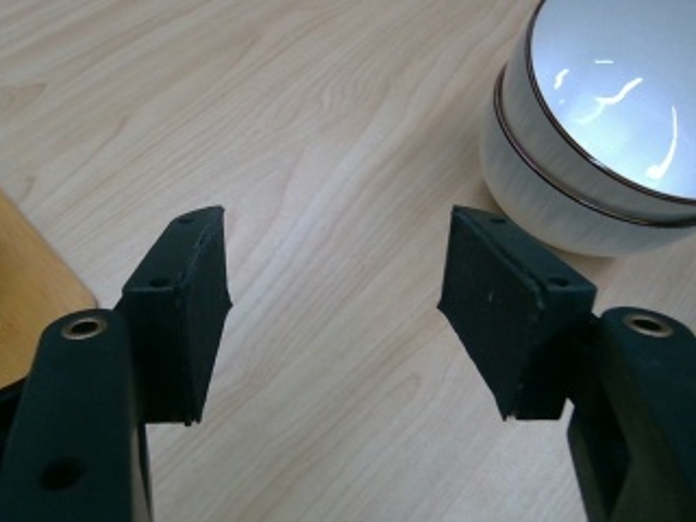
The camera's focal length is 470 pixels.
<question>Need the camera-distance difference: the surface at <42, 57> minus the surface at <612, 35>. In mm, please. Number only.</question>
<answer>99</answer>
<question>Need the camera-distance difference: the surface at <414, 66> minus the surface at <533, 386>. In mm, please. Number only.</question>
<answer>245</answer>
<question>Need the camera-distance difference: the surface at <396, 61> minus the surface at <581, 148>. In mm, please. Number only.</question>
<answer>142</answer>
<question>Estimate how far from the lens the surface at <464, 35> is. In mm, please. Number only.</question>
<answer>352</answer>
<question>Report the point-to-point distance between the surface at <533, 386> and the surface at <42, 57>. In mm, please. Number only.</question>
<answer>358</answer>
<question>How much distance lies between the surface at <396, 61> and the surface at <612, 35>, point to point (mm)? Number only.</question>
<answer>156</answer>
